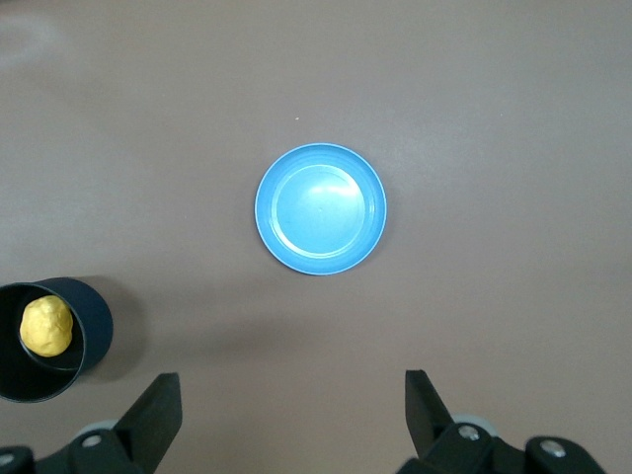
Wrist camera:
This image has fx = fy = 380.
Hey, how wide's the plate at (321,197), in cm? Reply in plain English.
19.6 centimetres wide.

Find the distance between the plate at (321,197) and the camera. Use cm. Reply in plain English.
Roughly 58.9 centimetres from the viewpoint.

Tell me the distance from the camera to the yellow potato at (46,318). Use cm. Reply in plain English.
I'd say 56.0 centimetres.

